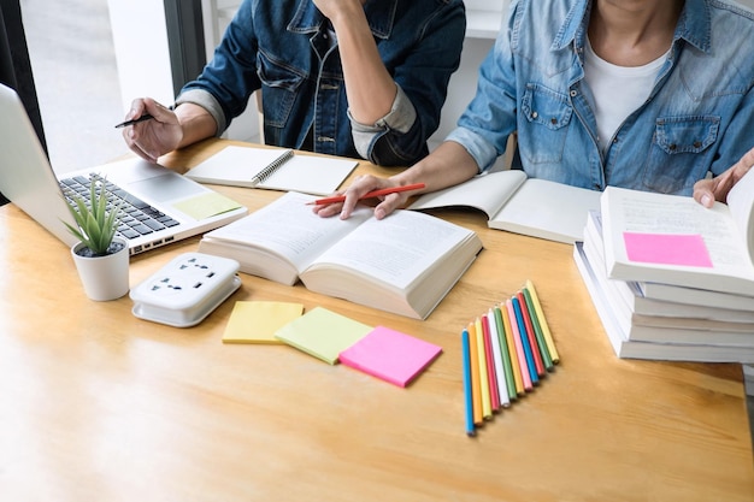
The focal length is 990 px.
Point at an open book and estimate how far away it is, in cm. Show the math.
Location: (351, 254)
Edges: (204, 237), (466, 266)
Span in pixels = sqrt((466 - 204)^2 + (266 - 237)^2) = 264 px
Physical span: about 28.4 cm
Depth = focal length * physical span / span in pixels = 990 * 28.4 / 264 = 106.5 cm
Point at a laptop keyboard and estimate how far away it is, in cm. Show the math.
Location: (128, 202)
Edges: (60, 179), (175, 225)
Span in pixels = sqrt((175 - 60)^2 + (225 - 179)^2) = 124 px
Physical span: about 14.4 cm
Depth = focal length * physical span / span in pixels = 990 * 14.4 / 124 = 115.0 cm
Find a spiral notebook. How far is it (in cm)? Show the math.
Location: (274, 170)
Edges: (188, 171), (349, 173)
Span in pixels = sqrt((349 - 188)^2 + (173 - 171)^2) = 161 px
Physical span: about 21.6 cm
Depth = focal length * physical span / span in pixels = 990 * 21.6 / 161 = 132.8 cm
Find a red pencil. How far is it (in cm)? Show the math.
Location: (369, 194)
Edges: (307, 204), (424, 185)
Span in pixels = sqrt((424 - 307)^2 + (204 - 185)^2) = 119 px
Physical span: about 14.1 cm
Depth = focal length * physical span / span in pixels = 990 * 14.1 / 119 = 117.3 cm
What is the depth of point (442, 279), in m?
1.055
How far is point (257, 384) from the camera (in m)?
0.917
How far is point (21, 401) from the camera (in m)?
0.889
